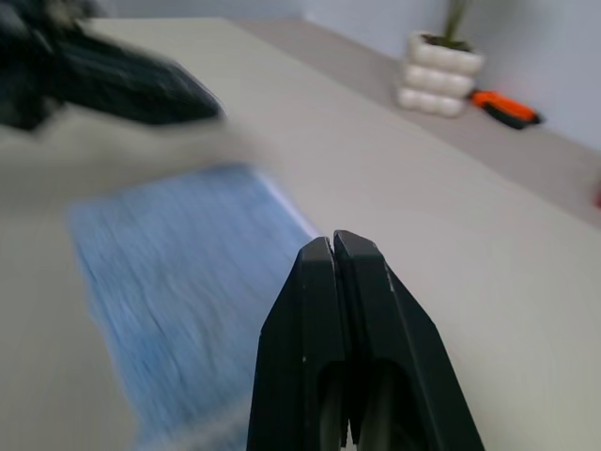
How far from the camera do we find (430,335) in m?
0.063

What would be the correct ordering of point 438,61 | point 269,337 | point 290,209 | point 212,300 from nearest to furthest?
1. point 269,337
2. point 212,300
3. point 290,209
4. point 438,61

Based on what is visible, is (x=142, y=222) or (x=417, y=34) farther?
(x=417, y=34)

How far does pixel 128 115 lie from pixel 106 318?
0.100 metres

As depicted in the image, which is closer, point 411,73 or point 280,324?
point 280,324

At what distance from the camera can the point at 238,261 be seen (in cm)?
21.8

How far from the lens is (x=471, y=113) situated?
0.495m

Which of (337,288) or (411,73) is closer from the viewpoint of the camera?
(337,288)

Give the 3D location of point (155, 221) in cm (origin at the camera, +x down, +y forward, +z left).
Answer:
(-0.3, 23.7, 9.0)

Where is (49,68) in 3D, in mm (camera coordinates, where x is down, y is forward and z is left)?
(-59, 137, 92)

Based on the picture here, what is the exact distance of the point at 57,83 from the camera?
0.457ft

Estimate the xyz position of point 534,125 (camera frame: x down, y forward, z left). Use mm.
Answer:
(-134, 490, -319)

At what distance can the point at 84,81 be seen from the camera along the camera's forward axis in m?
0.140

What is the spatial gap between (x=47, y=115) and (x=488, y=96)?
534 millimetres

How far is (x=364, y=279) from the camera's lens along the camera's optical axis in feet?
0.228

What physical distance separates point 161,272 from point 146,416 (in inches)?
3.05

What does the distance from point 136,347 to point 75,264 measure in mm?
68

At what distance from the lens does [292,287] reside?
7.4cm

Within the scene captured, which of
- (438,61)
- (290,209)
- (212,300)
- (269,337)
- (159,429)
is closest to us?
(269,337)

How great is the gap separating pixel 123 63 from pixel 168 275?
0.110 metres

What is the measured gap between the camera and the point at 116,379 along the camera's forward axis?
6.31 inches

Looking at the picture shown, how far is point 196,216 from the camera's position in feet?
0.809

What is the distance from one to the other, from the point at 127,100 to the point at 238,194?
13.0 centimetres
